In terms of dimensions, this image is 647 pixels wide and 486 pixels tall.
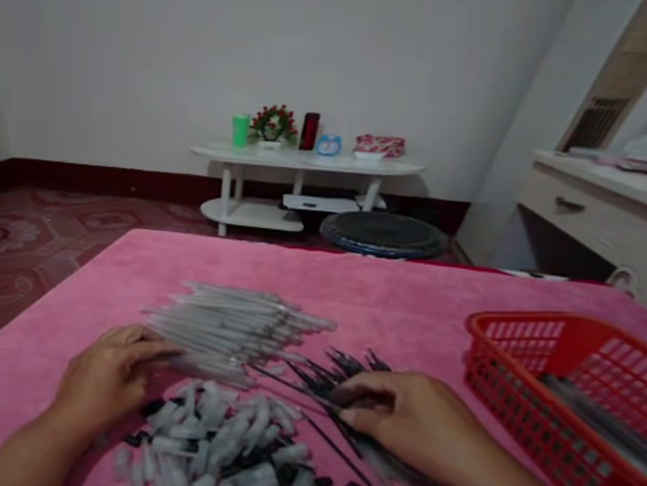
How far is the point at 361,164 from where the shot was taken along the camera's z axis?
198.2cm

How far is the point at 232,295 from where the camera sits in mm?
507

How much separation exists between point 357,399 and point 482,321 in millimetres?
170

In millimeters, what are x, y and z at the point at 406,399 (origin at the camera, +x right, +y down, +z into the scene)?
(53, 142, 303)

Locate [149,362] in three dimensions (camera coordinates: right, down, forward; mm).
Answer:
(-158, 145, 350)

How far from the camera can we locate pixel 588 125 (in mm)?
1481

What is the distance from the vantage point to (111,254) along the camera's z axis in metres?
0.602

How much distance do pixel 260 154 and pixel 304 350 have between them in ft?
5.379

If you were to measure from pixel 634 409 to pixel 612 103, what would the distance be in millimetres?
1324

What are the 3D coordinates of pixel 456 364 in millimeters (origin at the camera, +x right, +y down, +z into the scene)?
(136, 176, 497)

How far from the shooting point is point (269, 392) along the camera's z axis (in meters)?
0.397

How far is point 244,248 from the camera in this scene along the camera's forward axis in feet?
2.322

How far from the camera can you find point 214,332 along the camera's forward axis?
429 millimetres

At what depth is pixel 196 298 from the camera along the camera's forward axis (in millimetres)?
479

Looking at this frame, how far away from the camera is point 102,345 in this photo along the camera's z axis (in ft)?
1.019
